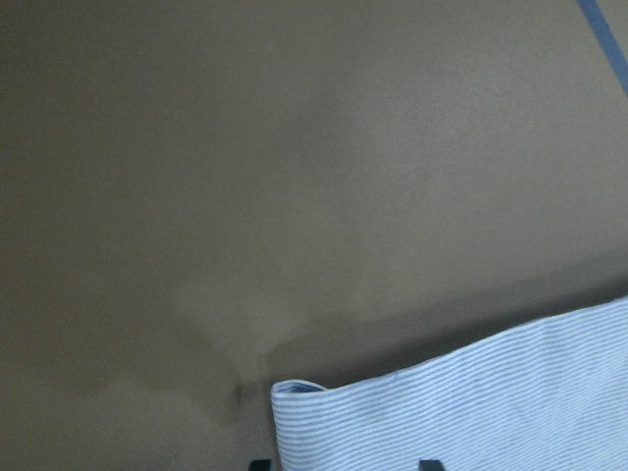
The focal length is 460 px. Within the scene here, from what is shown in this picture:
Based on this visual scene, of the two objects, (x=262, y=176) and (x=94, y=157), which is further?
(x=262, y=176)

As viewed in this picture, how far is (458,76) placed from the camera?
18.8 cm

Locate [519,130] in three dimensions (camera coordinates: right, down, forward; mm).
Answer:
(92, -48, 204)

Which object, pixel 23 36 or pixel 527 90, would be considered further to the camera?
pixel 527 90

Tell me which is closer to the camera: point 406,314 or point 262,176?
point 262,176

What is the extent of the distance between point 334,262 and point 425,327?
5.4 cm

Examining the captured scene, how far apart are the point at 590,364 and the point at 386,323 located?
121 millimetres

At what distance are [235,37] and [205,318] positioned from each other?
97 mm

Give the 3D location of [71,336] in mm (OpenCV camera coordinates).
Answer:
(-77, 31, 145)

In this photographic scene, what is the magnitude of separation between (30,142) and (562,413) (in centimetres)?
26.2

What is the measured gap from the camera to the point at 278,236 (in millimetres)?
168

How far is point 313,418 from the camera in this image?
0.174 meters

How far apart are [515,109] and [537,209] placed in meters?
0.048

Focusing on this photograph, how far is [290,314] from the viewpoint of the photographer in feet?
0.569

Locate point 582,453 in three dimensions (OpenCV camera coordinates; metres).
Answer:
(0.145, 0.116, 0.245)

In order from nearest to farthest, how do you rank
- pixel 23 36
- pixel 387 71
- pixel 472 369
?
pixel 23 36 < pixel 387 71 < pixel 472 369

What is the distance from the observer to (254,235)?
0.164 metres

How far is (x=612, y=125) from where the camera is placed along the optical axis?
0.227 m

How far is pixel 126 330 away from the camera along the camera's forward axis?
0.496ft

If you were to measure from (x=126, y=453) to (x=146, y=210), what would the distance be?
84 millimetres

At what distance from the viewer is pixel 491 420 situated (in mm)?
210

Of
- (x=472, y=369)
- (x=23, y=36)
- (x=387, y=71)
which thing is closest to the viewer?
(x=23, y=36)

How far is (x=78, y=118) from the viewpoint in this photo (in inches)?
5.45
